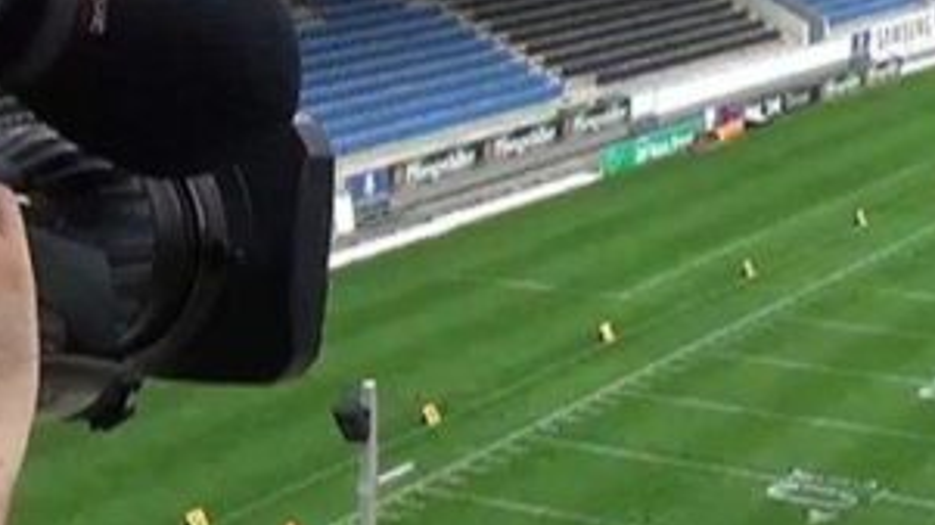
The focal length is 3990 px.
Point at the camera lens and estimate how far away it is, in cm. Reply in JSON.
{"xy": [104, 240], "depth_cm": 178.8}
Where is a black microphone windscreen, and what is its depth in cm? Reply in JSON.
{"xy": [169, 60], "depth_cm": 176.4}
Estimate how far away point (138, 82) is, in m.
1.765
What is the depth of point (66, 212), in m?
1.785
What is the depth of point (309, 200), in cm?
181.2
